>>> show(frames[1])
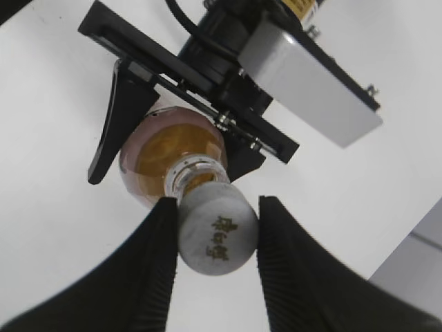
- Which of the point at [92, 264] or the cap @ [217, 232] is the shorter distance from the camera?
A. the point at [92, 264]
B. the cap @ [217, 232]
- B
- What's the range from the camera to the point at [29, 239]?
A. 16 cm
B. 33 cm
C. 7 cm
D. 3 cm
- B
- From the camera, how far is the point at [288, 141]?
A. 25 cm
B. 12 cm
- A
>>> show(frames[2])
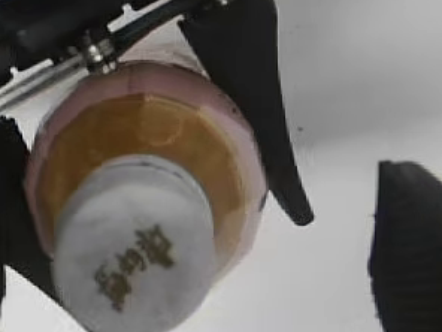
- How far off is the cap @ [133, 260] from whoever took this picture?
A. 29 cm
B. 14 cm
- B
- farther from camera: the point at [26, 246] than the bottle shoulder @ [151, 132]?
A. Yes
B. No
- A
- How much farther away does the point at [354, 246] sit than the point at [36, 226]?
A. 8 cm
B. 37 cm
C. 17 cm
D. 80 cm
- C
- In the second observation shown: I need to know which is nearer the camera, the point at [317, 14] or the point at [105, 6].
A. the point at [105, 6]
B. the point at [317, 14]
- A
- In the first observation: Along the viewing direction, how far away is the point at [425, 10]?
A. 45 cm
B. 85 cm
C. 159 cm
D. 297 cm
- A
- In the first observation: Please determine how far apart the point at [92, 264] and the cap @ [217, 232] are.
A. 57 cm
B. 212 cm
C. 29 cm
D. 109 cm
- C
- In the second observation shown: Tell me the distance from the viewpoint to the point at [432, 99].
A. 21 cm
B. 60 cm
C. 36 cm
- C
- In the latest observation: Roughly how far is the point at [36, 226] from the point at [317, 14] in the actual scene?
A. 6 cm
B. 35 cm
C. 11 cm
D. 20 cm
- D
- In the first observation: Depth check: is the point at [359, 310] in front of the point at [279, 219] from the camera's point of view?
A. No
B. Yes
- B
